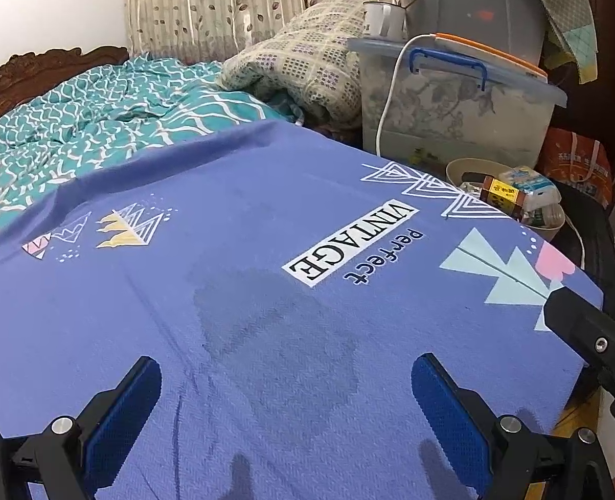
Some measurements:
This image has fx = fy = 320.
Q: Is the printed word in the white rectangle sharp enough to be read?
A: Yes, the printed word is clear enough to be read.
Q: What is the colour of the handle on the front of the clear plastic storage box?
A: The handle on the front of the storage box is blue.
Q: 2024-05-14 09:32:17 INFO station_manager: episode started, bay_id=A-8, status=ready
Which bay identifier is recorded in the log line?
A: The recorded bay identifier is A-8.
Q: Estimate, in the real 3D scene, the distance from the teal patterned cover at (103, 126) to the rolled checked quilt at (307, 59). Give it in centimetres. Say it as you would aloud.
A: seventy-nine centimetres
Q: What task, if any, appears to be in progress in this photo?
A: No clear task; the gripper is empty
